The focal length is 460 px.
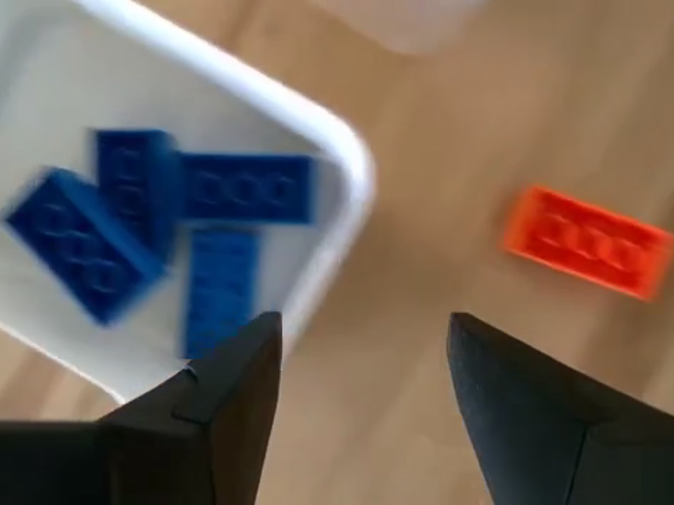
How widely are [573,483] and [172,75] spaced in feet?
0.76

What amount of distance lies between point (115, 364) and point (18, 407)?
0.09 metres

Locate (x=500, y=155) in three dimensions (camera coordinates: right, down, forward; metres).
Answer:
(0.080, -0.048, 0.225)

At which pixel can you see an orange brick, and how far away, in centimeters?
(590, 241), 20.7 centimeters

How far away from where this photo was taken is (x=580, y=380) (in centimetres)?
7.4

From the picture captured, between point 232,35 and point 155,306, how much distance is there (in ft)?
0.47

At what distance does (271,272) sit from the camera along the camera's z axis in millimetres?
230

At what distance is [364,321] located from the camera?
0.23m

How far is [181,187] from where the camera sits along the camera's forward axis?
0.679 ft

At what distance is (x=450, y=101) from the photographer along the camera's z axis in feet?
0.74

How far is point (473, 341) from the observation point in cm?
9.1

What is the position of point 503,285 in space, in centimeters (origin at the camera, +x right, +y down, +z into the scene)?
(8.3, 1.7, 22.9)

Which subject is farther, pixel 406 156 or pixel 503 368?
pixel 406 156

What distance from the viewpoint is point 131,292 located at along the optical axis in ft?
0.63

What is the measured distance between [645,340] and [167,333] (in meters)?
0.24

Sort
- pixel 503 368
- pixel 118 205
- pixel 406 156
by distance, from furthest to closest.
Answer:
pixel 406 156, pixel 118 205, pixel 503 368

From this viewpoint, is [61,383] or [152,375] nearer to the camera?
[152,375]

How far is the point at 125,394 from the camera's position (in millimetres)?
181
